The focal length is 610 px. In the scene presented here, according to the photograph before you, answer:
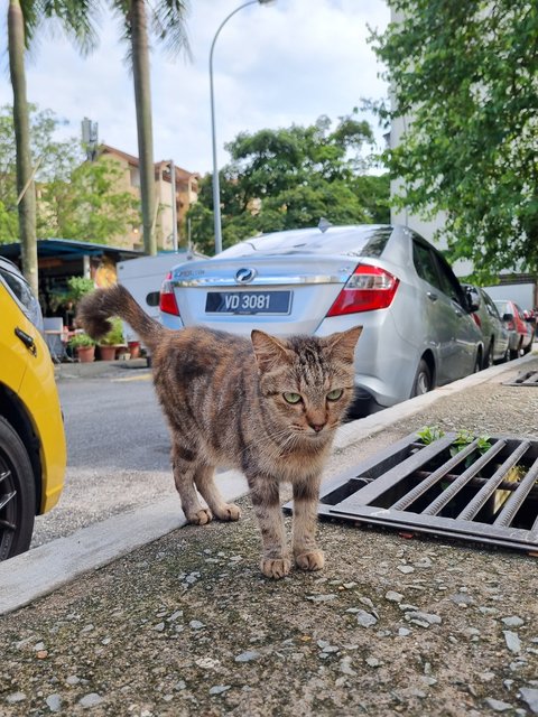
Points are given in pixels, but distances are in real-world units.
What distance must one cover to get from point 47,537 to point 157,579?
1.53 metres

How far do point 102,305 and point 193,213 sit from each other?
3385 centimetres

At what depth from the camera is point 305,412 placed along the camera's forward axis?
7.36 feet

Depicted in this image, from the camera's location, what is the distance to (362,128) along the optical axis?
40250 mm

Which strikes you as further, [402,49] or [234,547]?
[402,49]

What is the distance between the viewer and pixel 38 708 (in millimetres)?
1519

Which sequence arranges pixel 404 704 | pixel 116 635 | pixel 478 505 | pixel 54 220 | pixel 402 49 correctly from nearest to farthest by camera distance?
1. pixel 404 704
2. pixel 116 635
3. pixel 478 505
4. pixel 402 49
5. pixel 54 220

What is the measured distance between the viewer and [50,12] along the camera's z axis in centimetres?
1505

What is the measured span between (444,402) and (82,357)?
14.2 m

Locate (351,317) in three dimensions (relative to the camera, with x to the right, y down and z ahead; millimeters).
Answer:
(595, -296, 4422)

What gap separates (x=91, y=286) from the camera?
64.8 ft

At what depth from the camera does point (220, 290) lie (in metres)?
4.85

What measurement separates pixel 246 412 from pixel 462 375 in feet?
18.8

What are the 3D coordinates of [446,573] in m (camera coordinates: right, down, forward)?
(0.64, 0.77, 2.20)

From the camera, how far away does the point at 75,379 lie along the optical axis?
43.1 ft

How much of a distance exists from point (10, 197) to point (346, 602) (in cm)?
3234

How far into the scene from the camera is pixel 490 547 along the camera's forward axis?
241 cm

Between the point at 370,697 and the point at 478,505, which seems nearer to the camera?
the point at 370,697

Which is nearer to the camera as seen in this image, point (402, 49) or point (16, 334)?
point (16, 334)

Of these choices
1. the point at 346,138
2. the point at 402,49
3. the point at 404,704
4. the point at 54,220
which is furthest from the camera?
the point at 346,138

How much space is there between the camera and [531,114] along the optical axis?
978 centimetres

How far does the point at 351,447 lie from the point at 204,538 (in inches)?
65.7

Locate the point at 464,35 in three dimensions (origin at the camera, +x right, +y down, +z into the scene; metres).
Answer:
(3.31, -5.46, 10.34)
